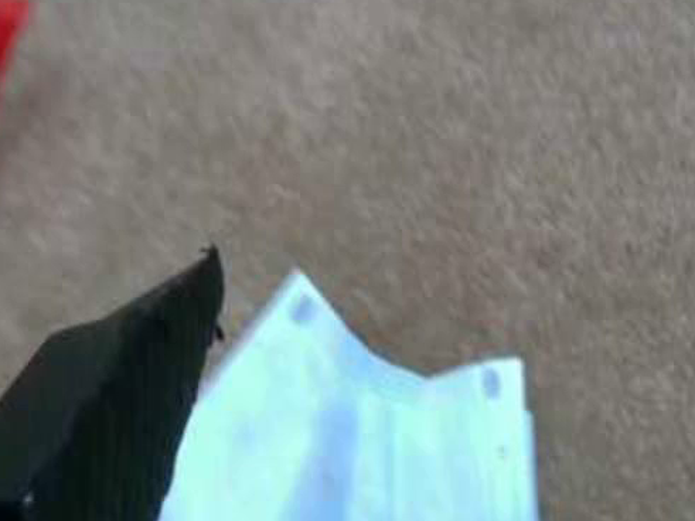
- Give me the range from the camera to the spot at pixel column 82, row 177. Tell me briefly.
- The distance from the camera to the spot at pixel column 82, row 177 is 34.4 centimeters.
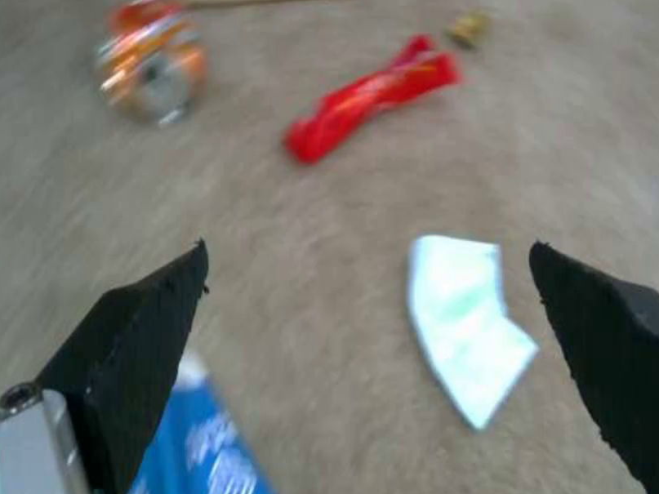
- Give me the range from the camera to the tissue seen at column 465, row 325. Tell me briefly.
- The distance from the camera to the tissue seen at column 465, row 325 is 35.2 centimeters.
